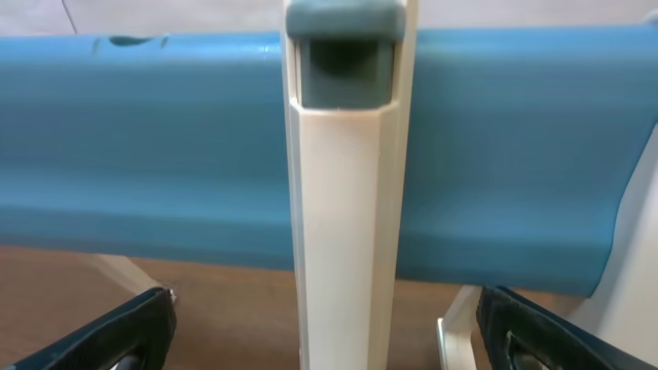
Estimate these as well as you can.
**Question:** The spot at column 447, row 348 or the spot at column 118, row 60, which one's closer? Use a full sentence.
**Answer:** Of the spot at column 118, row 60 and the spot at column 447, row 348, the camera is closer to the spot at column 118, row 60.

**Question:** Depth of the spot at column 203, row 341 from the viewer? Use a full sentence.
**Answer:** Along the camera's viewing axis, the spot at column 203, row 341 is 12.5 inches out.

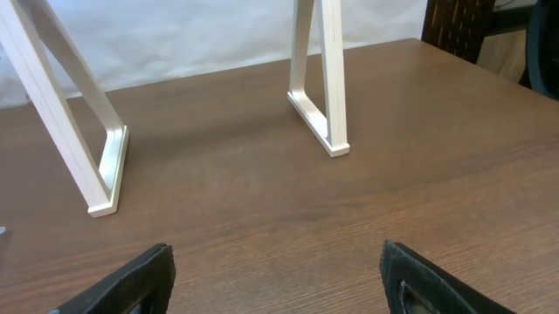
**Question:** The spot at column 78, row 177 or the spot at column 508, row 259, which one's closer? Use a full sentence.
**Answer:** Of the spot at column 508, row 259 and the spot at column 78, row 177, the camera is closer to the spot at column 508, row 259.

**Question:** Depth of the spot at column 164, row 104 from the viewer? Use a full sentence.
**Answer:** Along the camera's viewing axis, the spot at column 164, row 104 is 19.8 inches out.

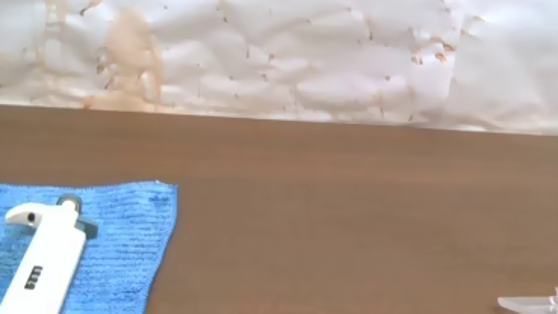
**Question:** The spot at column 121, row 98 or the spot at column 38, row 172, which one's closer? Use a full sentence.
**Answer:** Of the spot at column 38, row 172 and the spot at column 121, row 98, the camera is closer to the spot at column 38, row 172.

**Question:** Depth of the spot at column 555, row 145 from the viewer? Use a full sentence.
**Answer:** Along the camera's viewing axis, the spot at column 555, row 145 is 24.3 inches out.

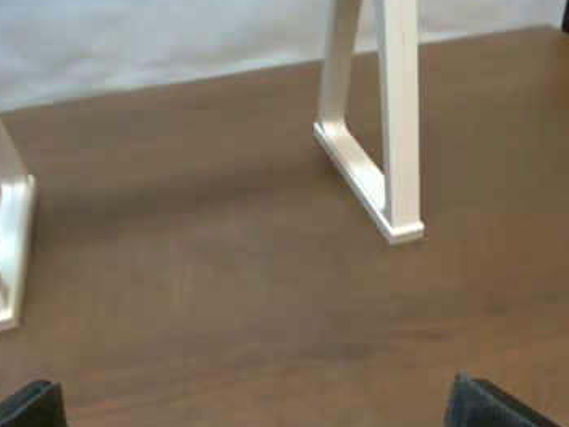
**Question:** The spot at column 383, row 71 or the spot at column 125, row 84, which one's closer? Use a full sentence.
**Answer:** Of the spot at column 125, row 84 and the spot at column 383, row 71, the camera is closer to the spot at column 383, row 71.

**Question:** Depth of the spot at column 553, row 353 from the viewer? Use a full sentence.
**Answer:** Along the camera's viewing axis, the spot at column 553, row 353 is 12.2 inches out.

